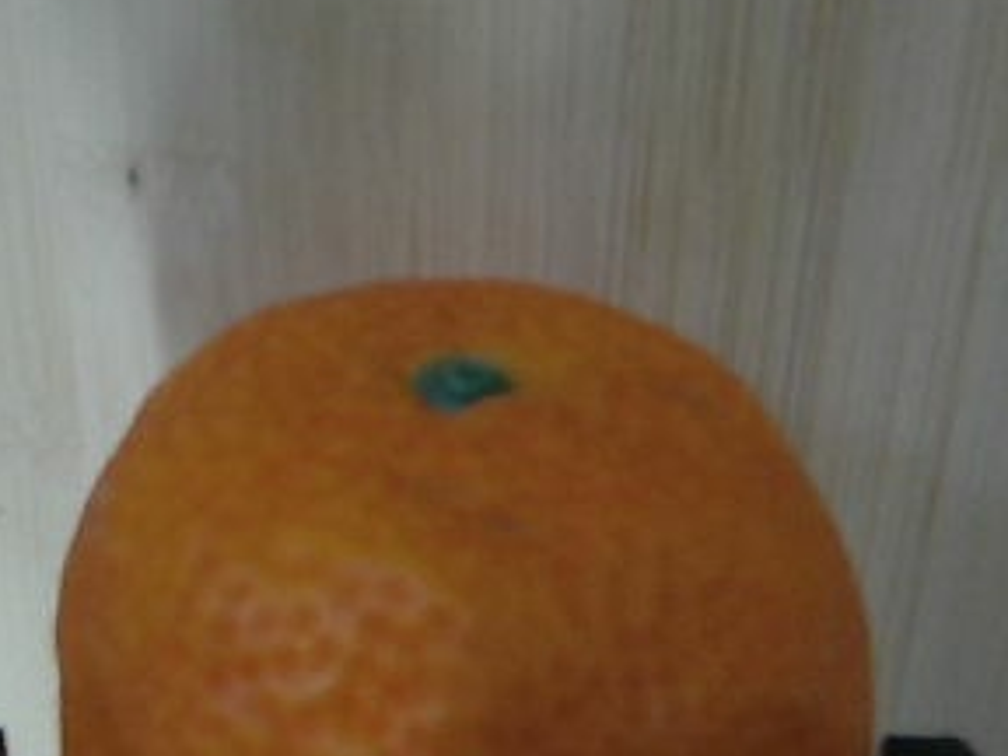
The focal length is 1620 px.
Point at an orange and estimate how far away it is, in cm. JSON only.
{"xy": [463, 670], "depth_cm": 11.2}
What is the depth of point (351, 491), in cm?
12.1
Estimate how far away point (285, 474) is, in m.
0.124
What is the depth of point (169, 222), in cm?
17.5
